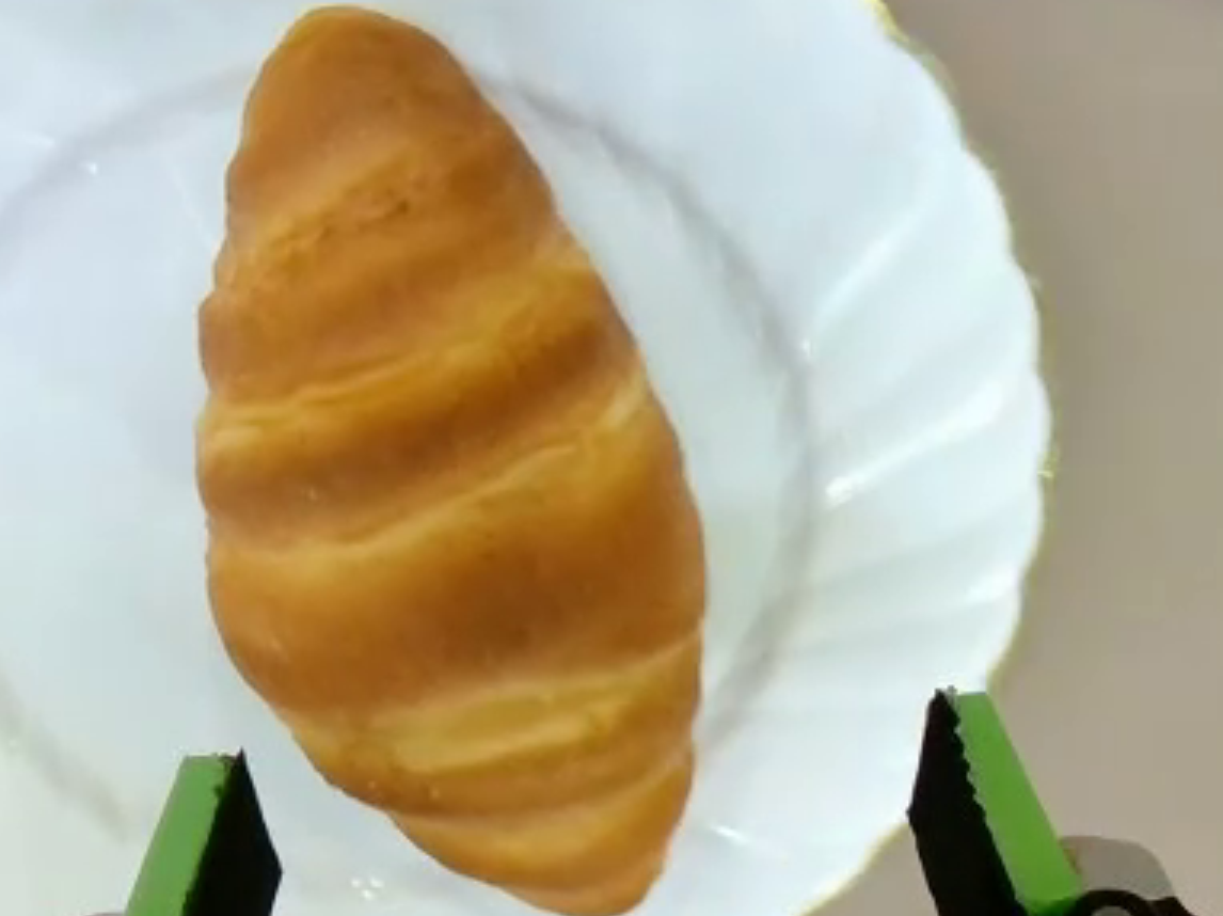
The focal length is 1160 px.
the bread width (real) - 6.4 cm.
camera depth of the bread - 13.7 cm.
